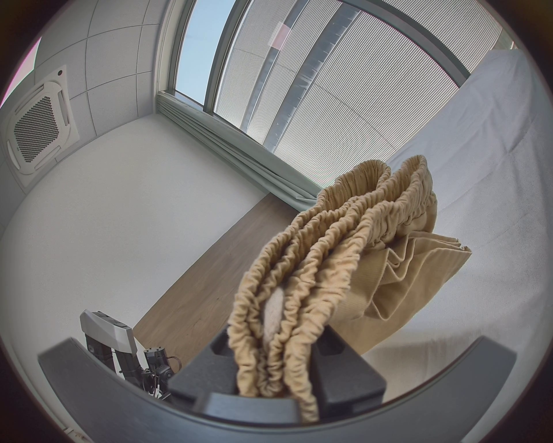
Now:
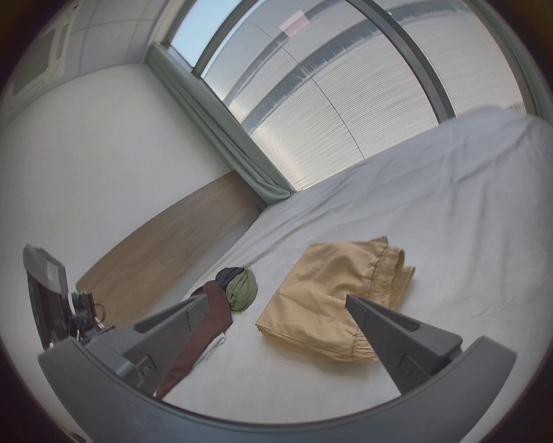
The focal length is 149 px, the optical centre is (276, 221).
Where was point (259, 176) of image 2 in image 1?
[295, 192]
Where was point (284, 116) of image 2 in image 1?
[303, 126]
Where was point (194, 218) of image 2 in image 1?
[241, 249]
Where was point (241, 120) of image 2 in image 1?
[262, 142]
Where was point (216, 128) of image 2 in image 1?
[240, 157]
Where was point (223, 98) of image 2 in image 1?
[239, 126]
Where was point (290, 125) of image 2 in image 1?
[311, 133]
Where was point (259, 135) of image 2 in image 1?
[282, 152]
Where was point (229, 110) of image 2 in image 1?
[248, 135]
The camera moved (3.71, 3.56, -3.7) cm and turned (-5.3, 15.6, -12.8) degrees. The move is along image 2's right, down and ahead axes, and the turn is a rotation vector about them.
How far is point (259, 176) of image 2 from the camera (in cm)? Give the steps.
In image 1: (295, 192)
Lens distortion: small
Without the rotation = (295, 192) rotated by (5.3, -15.6, 12.8) degrees = (262, 178)
Parallax in x = 262 - 259 = 3 px, too small to triangulate
Depth ≈ 122.3 cm
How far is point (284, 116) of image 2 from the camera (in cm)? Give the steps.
In image 1: (303, 126)
Lens distortion: too large to triangulate
Depth ≈ 99.9 cm
